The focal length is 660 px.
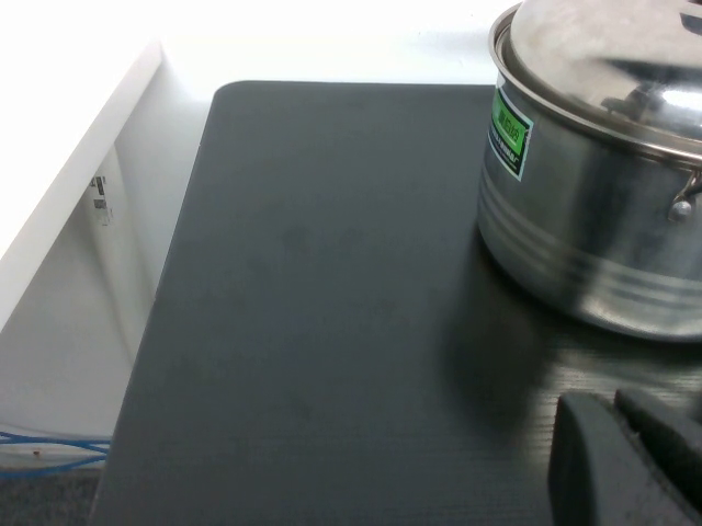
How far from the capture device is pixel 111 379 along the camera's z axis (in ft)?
2.863

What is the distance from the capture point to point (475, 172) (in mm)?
500

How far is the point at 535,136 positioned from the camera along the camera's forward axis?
1.088 feet

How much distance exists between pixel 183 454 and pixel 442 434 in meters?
0.122

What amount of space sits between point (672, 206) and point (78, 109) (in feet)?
1.434

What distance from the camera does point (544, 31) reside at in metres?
0.334

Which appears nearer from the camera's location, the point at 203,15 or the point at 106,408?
the point at 203,15

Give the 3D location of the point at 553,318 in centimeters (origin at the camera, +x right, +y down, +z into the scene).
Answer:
(11.8, 2.7, 38.1)

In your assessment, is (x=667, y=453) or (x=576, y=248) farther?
(x=576, y=248)

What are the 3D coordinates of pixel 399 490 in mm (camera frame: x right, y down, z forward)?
(23, 97, 295)

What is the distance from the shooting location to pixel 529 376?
347 millimetres

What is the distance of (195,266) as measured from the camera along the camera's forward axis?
0.412 m

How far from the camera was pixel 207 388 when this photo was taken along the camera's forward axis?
0.338 m

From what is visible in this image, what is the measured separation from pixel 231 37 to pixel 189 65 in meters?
0.051

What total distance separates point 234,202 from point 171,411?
0.597ft

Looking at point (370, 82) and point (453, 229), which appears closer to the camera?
point (453, 229)

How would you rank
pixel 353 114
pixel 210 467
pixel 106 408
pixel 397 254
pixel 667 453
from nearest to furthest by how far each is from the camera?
pixel 667 453
pixel 210 467
pixel 397 254
pixel 353 114
pixel 106 408

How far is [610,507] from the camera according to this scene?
0.074 meters

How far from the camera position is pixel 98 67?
58.8 centimetres

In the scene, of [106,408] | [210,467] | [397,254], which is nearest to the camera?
[210,467]

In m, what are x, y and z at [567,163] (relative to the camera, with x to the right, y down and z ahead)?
(0.107, -0.052, 0.323)

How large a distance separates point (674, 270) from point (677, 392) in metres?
0.065

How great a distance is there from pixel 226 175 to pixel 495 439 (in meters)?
0.282
